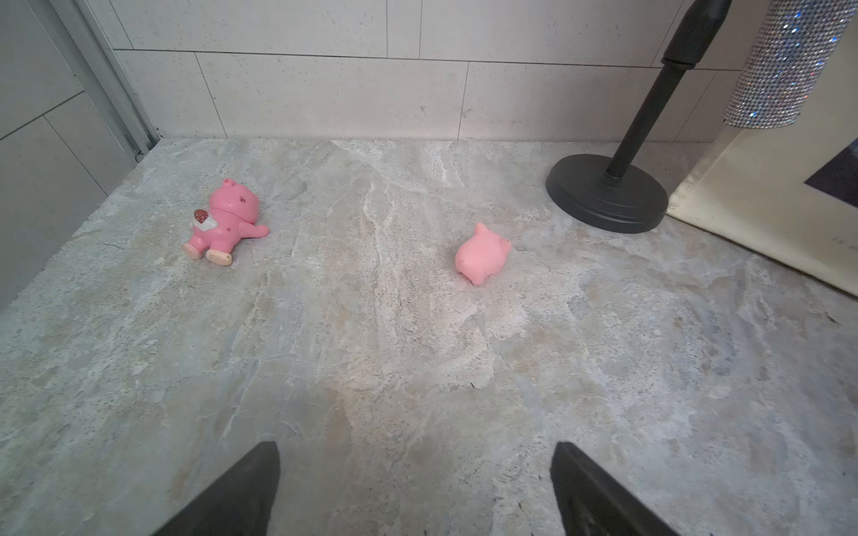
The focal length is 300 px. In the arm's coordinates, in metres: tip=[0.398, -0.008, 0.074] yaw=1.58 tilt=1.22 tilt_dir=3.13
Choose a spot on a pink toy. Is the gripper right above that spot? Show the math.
Pink toy: pixel (221, 226)
Going straight down, the gripper lands at: (411, 496)
Gap right in the picture ≈ -0.145 m
Gap up in the picture ≈ 0.154 m
Picture right, in the arm's axes = (cos(yaw), sin(yaw)) = (cos(1.58), sin(1.58)) = (-0.009, 1.000)
Picture up, in the arm's axes = (-sin(yaw), cos(yaw)) = (-1.000, -0.009)
Move = gap right * picture right + gap up * picture up = -0.145 * (-0.009, 1.000) + 0.154 * (-1.000, -0.009) = (-0.153, -0.146) m
Goal = tip + move = (0.398, -0.008) + (-0.153, -0.146) = (0.245, -0.154) m
Distance to move = sqrt((-0.153)^2 + (-0.146)^2) = 0.211 m
Lined up (within 0.02 m)? 0.211 >= 0.02, so no
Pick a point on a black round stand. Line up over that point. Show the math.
Black round stand: pixel (606, 192)
Going straight down, the gripper lands at: (411, 496)
Gap right in the picture ≈ 0.186 m
Gap up in the picture ≈ 0.228 m
Picture right, in the arm's axes = (cos(yaw), sin(yaw)) = (cos(1.58), sin(1.58)) = (-0.009, 1.000)
Picture up, in the arm's axes = (-sin(yaw), cos(yaw)) = (-1.000, -0.009)
Move = gap right * picture right + gap up * picture up = 0.186 * (-0.009, 1.000) + 0.228 * (-1.000, -0.009) = (-0.230, 0.184) m
Goal = tip + move = (0.398, -0.008) + (-0.230, 0.184) = (0.168, 0.176) m
Distance to move = sqrt((-0.230)^2 + 0.184^2) = 0.295 m
Already lined up (within 0.02 m)? 0.295 >= 0.02, so no
